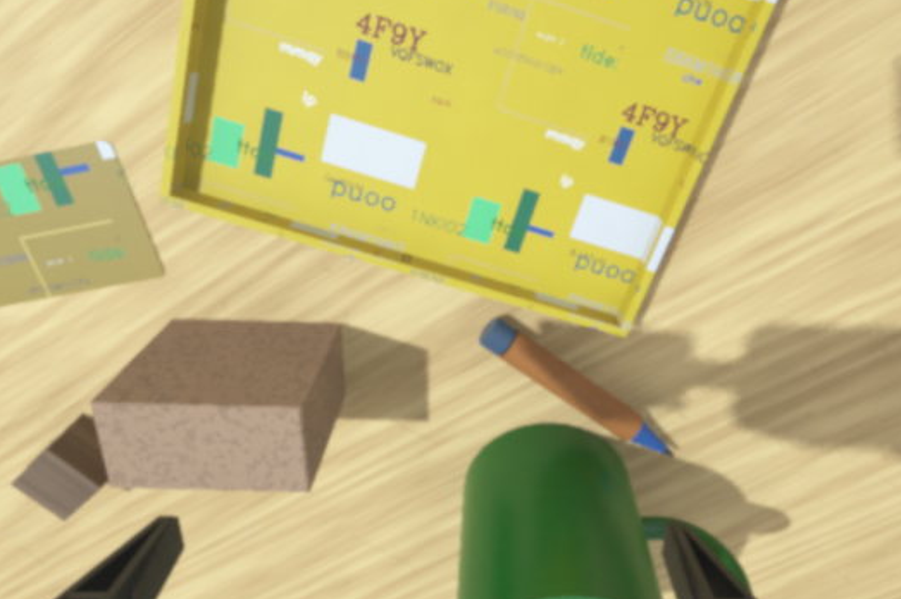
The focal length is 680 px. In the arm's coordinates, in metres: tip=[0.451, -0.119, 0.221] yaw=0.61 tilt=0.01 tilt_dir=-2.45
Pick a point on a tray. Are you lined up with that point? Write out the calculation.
Tray: pixel (467, 73)
Where the gripper would land: (456, 282)
Gap right in the picture ≈ 0.002 m
Gap up in the picture ≈ 0.073 m
Picture right, in the arm's axes = (cos(yaw), sin(yaw)) = (cos(0.61), sin(0.61)) = (0.820, 0.573)
Picture up, in the arm's axes = (-sin(yaw), cos(yaw)) = (-0.573, 0.820)
Move = gap right × picture right + gap up × picture up = 0.002 × (0.820, 0.573) + 0.073 × (-0.573, 0.820) = (-0.040, 0.061) m
Goal = tip + move = (0.451, -0.119) + (-0.040, 0.061) = (0.411, -0.058) m
Distance to move = √((-0.040)² + 0.061²) = 0.073 m
Lined up (within 0.02 m)? 0.073 ≥ 0.02, so no
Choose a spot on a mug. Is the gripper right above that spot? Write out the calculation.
Mug: pixel (562, 549)
Where the gripper would land: (456, 282)
Gap right in the picture ≈ 0.038 m
Gap up in the picture ≈ -0.070 m
Picture right, in the arm's axes = (cos(yaw), sin(yaw)) = (cos(0.61), sin(0.61)) = (0.820, 0.573)
Picture up, in the arm's axes = (-sin(yaw), cos(yaw)) = (-0.573, 0.820)
Move = gap right × picture right + gap up × picture up = 0.038 × (0.820, 0.573) + (-0.070) × (-0.573, 0.820) = (0.071, -0.036) m
Goal = tip + move = (0.451, -0.119) + (0.071, -0.036) = (0.522, -0.155) m
Distance to move = √(0.071² + (-0.036)²) = 0.080 m
Lined up (within 0.02 m)? 0.080 ≥ 0.02, so no
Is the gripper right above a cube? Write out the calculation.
Cube: pixel (66, 470)
Where the gripper would land: (456, 282)
Gap right in the picture ≈ -0.156 m
Gap up in the picture ≈ -0.080 m
Picture right, in the arm's axes = (cos(yaw), sin(yaw)) = (cos(0.61), sin(0.61)) = (0.820, 0.573)
Picture up, in the arm's axes = (-sin(yaw), cos(yaw)) = (-0.573, 0.820)
Move = gap right × picture right + gap up × picture up = -0.156 × (0.820, 0.573) + (-0.080) × (-0.573, 0.820) = (-0.082, -0.155) m
Goal = tip + move = (0.451, -0.119) + (-0.082, -0.155) = (0.369, -0.274) m
Distance to move = √((-0.082)² + (-0.155)²) = 0.175 m
Lined up (within 0.02 m)? 0.175 ≥ 0.02, so no
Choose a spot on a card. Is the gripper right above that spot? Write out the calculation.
Card: pixel (42, 228)
Where the gripper would land: (456, 282)
Gap right in the picture ≈ -0.158 m
Gap up in the picture ≈ 0.014 m
Picture right, in the arm's axes = (cos(yaw), sin(yaw)) = (cos(0.61), sin(0.61)) = (0.820, 0.573)
Picture up, in the arm's axes = (-sin(yaw), cos(yaw)) = (-0.573, 0.820)
Move = gap right × picture right + gap up × picture up = -0.158 × (0.820, 0.573) + 0.014 × (-0.573, 0.820) = (-0.138, -0.079) m
Goal = tip + move = (0.451, -0.119) + (-0.138, -0.079) = (0.313, -0.198) m
Distance to move = √((-0.138)² + (-0.079)²) = 0.159 m
Lined up (within 0.02 m)? 0.159 ≥ 0.02, so no
